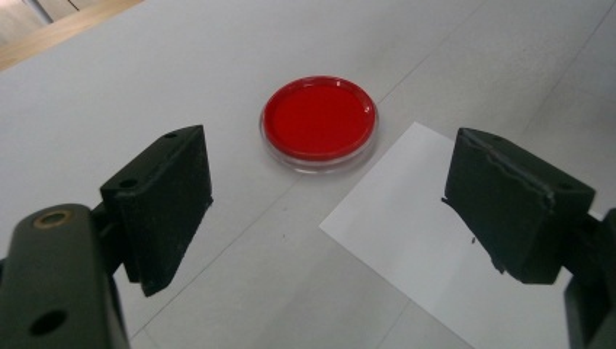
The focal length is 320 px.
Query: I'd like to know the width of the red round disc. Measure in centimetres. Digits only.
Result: 7.5
